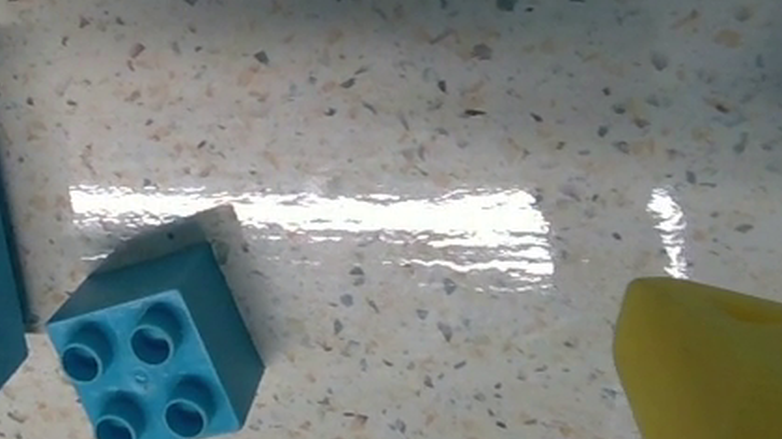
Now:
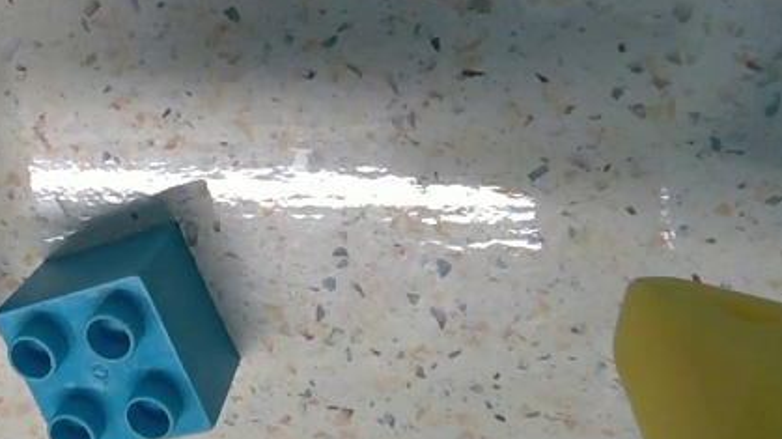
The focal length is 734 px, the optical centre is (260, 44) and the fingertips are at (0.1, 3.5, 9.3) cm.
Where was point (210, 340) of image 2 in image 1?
[238, 350]
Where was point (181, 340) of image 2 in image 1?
[214, 349]
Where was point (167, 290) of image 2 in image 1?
[200, 304]
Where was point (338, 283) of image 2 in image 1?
[355, 299]
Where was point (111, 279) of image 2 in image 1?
[152, 293]
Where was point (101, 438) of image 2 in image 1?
[141, 436]
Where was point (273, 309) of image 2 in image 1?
[295, 322]
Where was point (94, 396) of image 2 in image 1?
[135, 399]
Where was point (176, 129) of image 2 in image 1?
[210, 159]
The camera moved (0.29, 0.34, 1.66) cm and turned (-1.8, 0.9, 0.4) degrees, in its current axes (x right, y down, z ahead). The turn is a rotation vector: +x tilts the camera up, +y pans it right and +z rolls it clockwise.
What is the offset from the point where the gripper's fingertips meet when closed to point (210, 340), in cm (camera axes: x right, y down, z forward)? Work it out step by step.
Match in image 1: (238, 350)
Lens distortion: small
Without the rotation = (238, 350) rotated by (1.8, -0.9, -0.4) degrees = (229, 324)
Parallax in x = 229 - 210 = 19 px
Pixels from centre = 229 - 260 = -31 px
Depth = (focal length * move right - pixels from centre * move ahead) / parallax = (734 * 0.29 - (-31) * 1.66) / 19 = (212.86 - (-51.46)) / 19 = 264.32 / 19 = 13.9 cm
Right of the camera = (x - centre x) * depth / focal length = (210 - 260) * 13.9 / 734 = -0.9 cm
Down from the camera = (y - centre y) * depth / focal length = (340 - 44) * 13.9 / 734 = 5.6 cm
Offset = (right, down, depth) - fingertips = (-0.9, 5.6, 13.9) - (0.1, 3.5, 9.3) = (-1.0, 2.1, 4.6) cm
Between the fingers? no
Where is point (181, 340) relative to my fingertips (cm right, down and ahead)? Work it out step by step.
Match in image 1: (214, 349)
Lens distortion: small
Without the rotation = (214, 349) rotated by (1.8, -0.9, -0.4) degrees = (205, 323)
Parallax in x = 205 - 181 = 24 px
Pixels from centre = 205 - 260 = -55 px
Depth = (focal length * move right - pixels from centre * move ahead) / parallax = (734 * 0.29 - (-55) * 1.66) / 24 = (212.86 - (-91.3)) / 24 = 304.16 / 24 = 12.7 cm
Right of the camera = (x - centre x) * depth / focal length = (181 - 260) * 12.7 / 734 = -1.4 cm
Down from the camera = (y - centre y) * depth / focal length = (340 - 44) * 12.7 / 734 = 5.1 cm
Offset = (right, down, depth) - fingertips = (-1.4, 5.1, 12.7) - (0.1, 3.5, 9.3) = (-1.5, 1.6, 3.4) cm
Between the fingers? no
